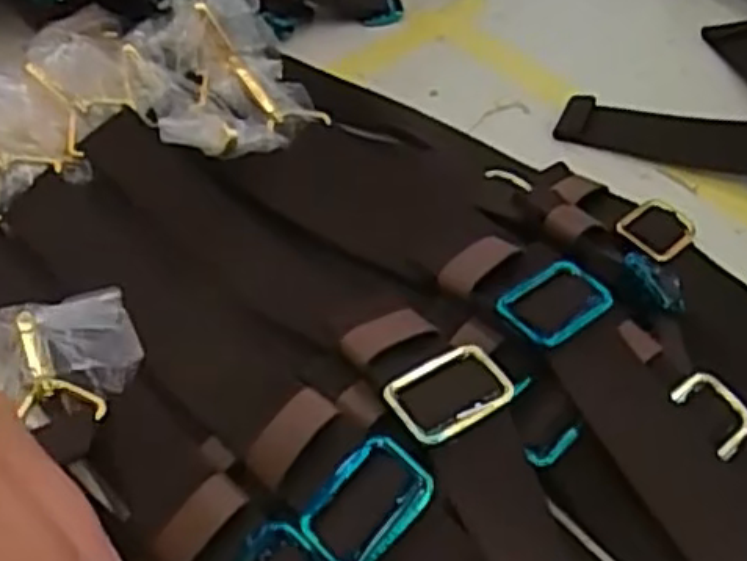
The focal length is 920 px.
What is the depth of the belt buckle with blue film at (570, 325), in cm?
36.5
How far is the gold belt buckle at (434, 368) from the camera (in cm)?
33.9
